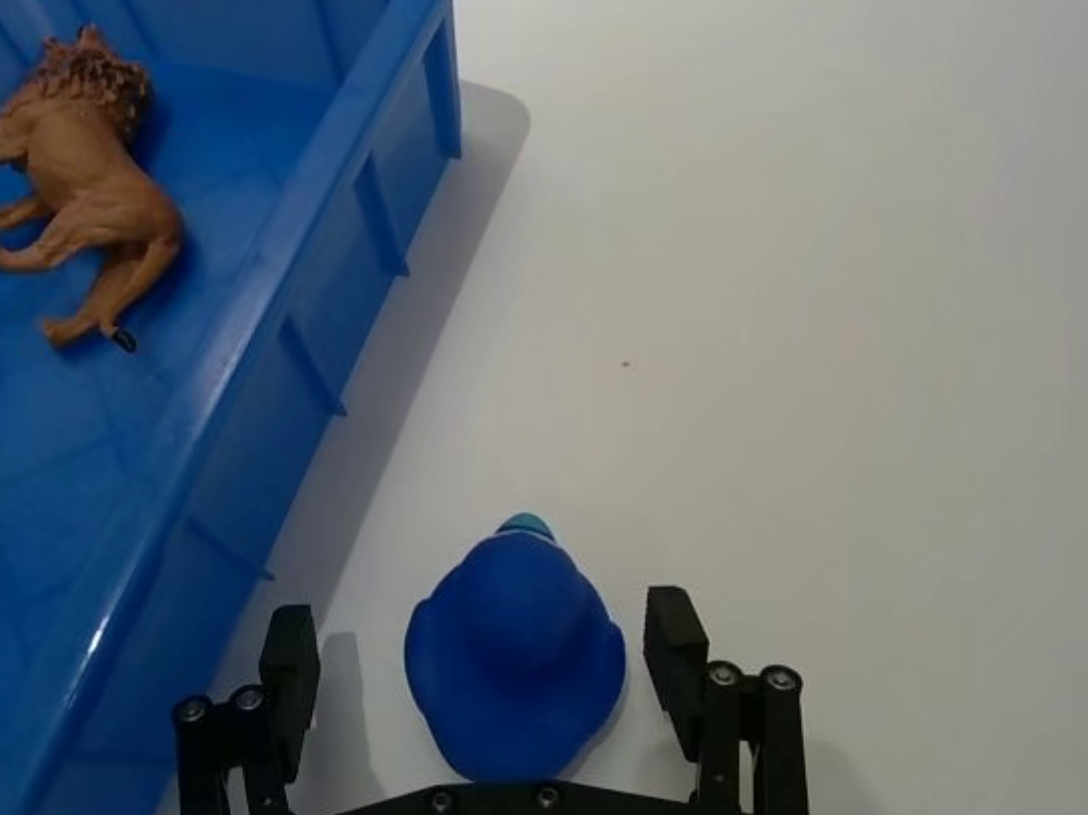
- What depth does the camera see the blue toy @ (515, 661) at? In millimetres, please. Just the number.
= 152
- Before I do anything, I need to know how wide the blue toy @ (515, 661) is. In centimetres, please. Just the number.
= 4.5
